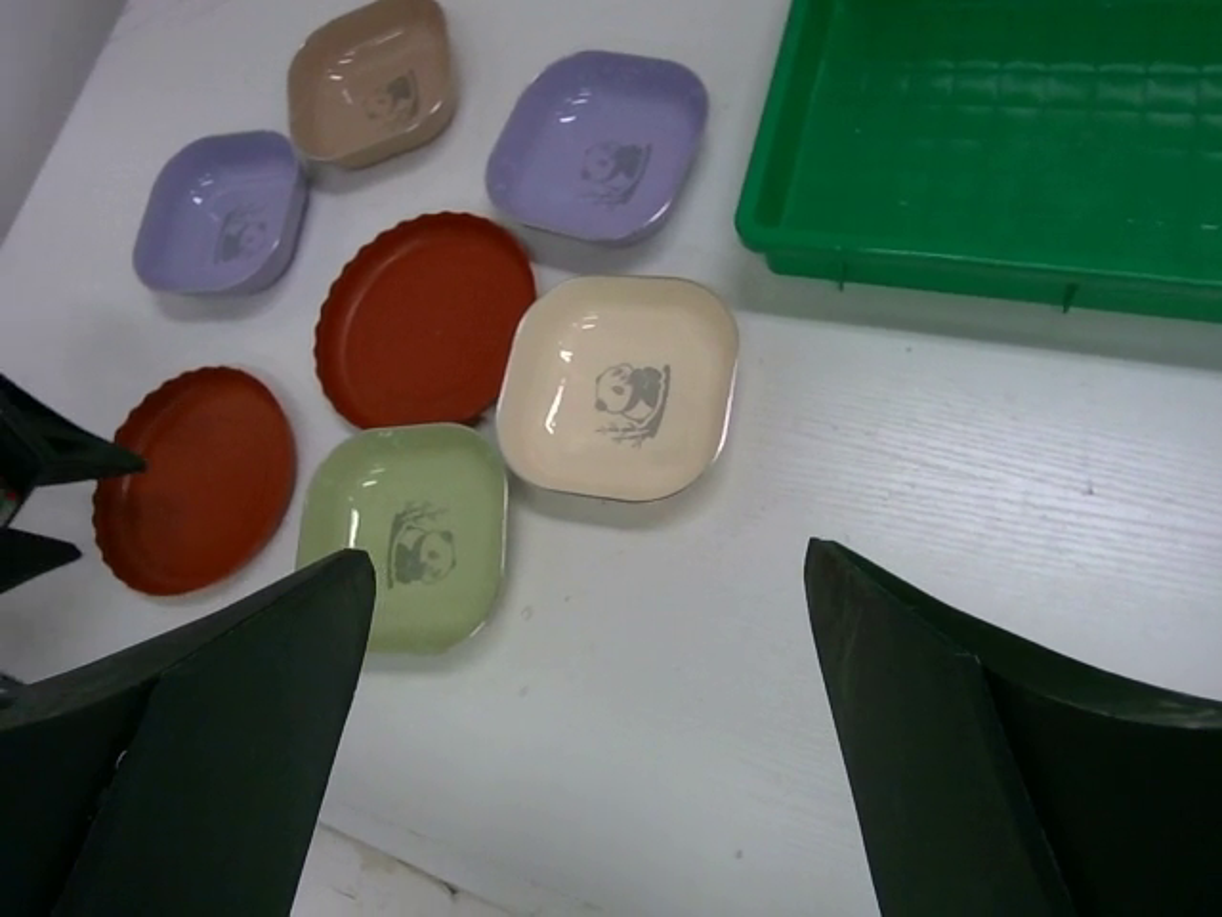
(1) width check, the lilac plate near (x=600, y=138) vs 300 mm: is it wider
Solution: No.
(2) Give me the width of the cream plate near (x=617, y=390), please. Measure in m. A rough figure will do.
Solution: About 0.14 m across.
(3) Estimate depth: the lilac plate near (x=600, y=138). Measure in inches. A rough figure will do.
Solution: It's about 22 in away.
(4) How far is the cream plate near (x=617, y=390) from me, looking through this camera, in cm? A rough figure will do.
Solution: That's 49 cm.
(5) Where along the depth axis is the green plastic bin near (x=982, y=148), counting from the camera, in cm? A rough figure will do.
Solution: Approximately 46 cm.
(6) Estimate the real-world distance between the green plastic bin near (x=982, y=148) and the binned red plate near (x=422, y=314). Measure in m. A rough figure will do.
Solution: 0.39 m or so.
